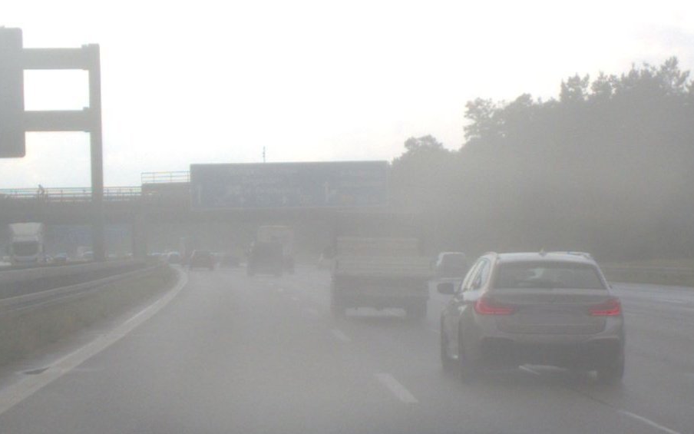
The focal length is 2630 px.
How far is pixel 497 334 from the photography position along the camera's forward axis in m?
27.6

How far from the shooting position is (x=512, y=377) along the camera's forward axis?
27.6 meters

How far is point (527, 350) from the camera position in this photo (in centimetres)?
2763

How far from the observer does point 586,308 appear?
90.4 ft

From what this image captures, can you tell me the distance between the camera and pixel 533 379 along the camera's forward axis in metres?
27.6

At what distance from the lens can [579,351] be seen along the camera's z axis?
27.6 meters

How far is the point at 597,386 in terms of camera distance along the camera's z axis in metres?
27.5

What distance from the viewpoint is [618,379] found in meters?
27.7
